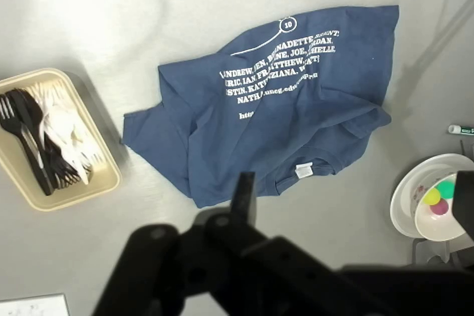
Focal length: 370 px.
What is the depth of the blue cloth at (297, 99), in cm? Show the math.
Real size ≈ 49.2 cm
Opposite edges: (142, 156), (392, 65)
Apparent size = √((392 − 142)² + (156 − 65)²) = 266 px
Distance from the camera = focal length × real size ÷ apparent size = 370 × 49.2 ÷ 266 = 68.4 cm
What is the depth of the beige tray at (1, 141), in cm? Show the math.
Real size ≈ 22.5 cm
Opposite edges: (7, 78), (76, 202)
Apparent size = √((76 − 7)² + (202 − 78)²) = 142 px
Distance from the camera = focal length × real size ÷ apparent size = 370 × 22.5 ÷ 142 = 58.6 cm
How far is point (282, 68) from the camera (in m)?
0.651
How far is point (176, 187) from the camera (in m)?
0.699
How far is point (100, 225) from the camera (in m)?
0.716
